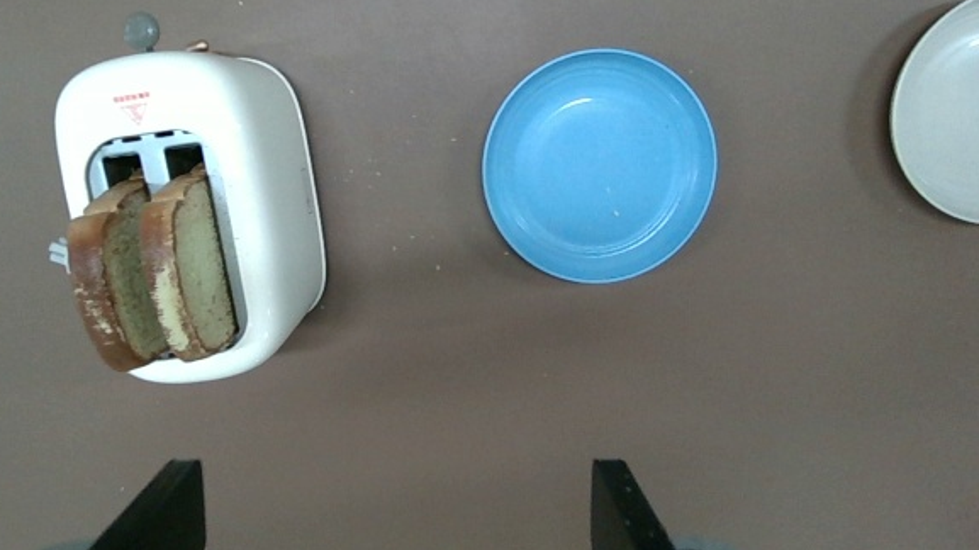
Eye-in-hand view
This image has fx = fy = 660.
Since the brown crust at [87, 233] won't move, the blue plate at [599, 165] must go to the left in the image to meet it.
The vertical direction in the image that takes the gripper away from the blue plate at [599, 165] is down.
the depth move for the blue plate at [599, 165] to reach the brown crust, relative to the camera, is closer
